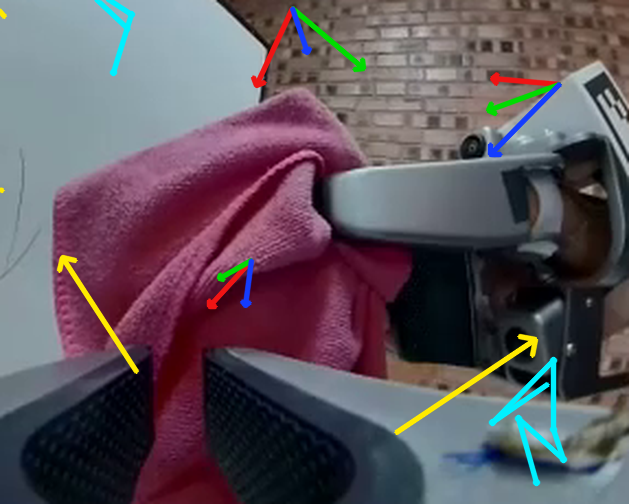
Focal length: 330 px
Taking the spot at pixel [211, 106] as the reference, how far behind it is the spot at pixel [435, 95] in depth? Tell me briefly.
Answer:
My estimate is 49.5 cm.
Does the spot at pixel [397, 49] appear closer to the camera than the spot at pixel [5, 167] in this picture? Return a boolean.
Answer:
False
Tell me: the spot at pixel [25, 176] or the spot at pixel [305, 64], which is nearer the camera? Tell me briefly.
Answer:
It's the spot at pixel [25, 176].
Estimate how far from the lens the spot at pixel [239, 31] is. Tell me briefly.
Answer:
The depth is 67.5 cm.
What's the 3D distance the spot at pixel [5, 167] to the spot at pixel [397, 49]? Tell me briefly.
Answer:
Around 130.0 cm, point to point.
